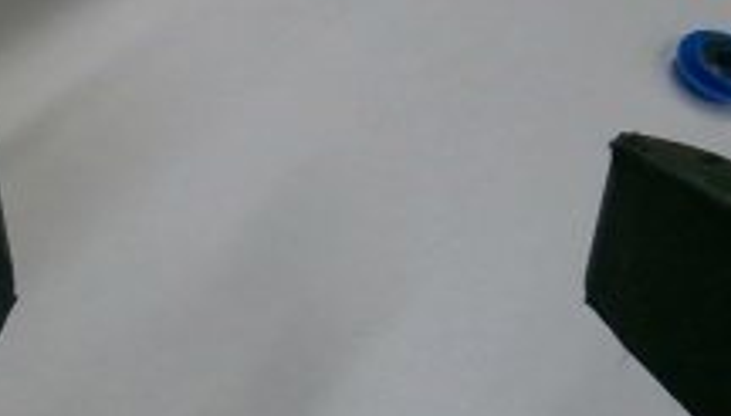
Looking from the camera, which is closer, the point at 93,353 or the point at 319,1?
the point at 93,353

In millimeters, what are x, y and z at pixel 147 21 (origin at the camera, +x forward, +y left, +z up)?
(228, 69, 59)

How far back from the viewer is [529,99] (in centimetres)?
24.0

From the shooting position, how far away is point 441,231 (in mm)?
209

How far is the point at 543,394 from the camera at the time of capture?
0.626 feet

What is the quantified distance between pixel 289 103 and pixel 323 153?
2.0cm

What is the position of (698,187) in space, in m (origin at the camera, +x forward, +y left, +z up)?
(0.088, -0.036, 0.002)

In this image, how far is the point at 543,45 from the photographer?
0.254m

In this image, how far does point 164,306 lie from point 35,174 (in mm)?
54

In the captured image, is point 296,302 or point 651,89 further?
point 651,89

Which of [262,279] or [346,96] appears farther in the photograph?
[346,96]

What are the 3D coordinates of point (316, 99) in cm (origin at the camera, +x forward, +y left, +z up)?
(22.4, 1.6, 3.3)

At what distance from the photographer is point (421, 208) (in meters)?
0.211

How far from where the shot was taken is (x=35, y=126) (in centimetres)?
20.0

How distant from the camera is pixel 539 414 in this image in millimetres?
188

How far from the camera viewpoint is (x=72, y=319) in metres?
0.174

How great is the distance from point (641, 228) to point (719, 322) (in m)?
0.015

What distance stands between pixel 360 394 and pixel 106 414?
0.061m

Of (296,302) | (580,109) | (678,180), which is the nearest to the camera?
(678,180)

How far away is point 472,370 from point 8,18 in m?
0.173

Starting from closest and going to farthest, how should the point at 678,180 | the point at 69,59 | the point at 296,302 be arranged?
the point at 678,180, the point at 296,302, the point at 69,59

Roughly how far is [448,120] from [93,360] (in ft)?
0.411

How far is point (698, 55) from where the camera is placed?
0.254m
